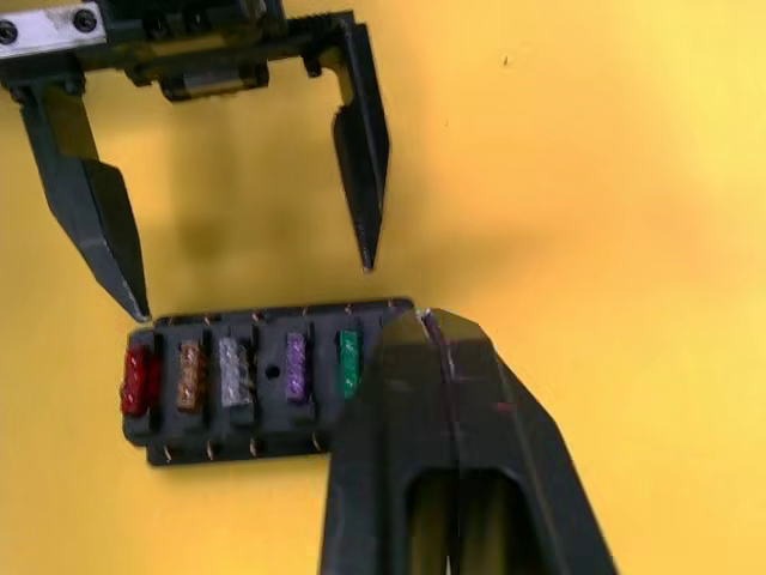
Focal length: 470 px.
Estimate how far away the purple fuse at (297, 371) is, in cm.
13.4
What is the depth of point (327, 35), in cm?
14.8
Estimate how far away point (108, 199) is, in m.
0.141
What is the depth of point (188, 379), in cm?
13.5
